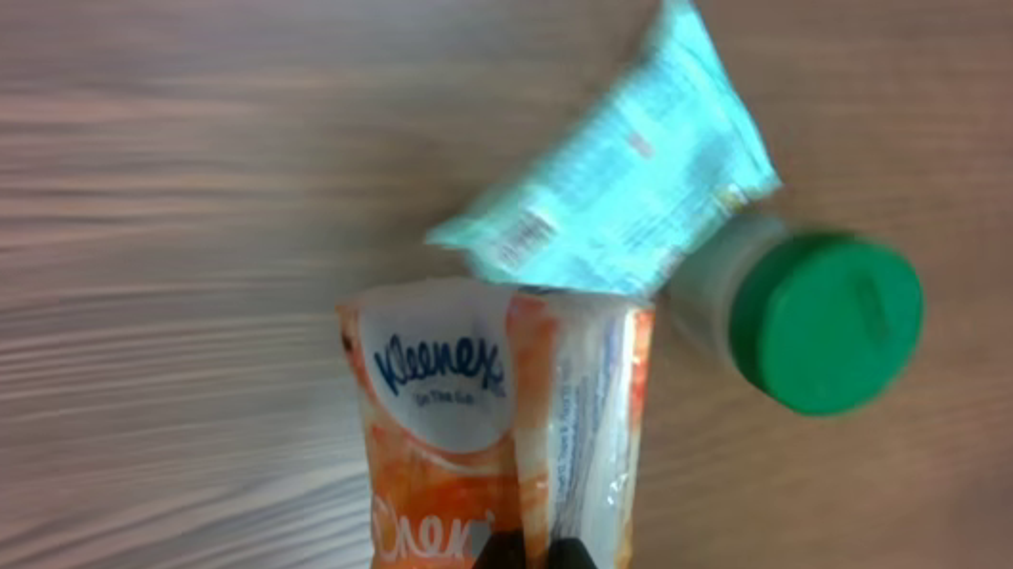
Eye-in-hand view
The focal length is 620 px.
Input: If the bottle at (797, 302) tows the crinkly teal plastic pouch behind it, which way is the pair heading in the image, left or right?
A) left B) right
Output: B)
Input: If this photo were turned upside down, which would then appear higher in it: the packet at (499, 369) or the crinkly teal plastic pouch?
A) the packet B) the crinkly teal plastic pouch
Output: A)
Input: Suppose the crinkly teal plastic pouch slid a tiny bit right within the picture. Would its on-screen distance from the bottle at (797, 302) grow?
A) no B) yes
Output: A)
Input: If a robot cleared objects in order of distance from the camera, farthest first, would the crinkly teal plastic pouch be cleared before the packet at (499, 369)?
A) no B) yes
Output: B)
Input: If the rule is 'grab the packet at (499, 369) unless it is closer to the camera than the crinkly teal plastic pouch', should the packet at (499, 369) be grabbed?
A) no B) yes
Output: A)
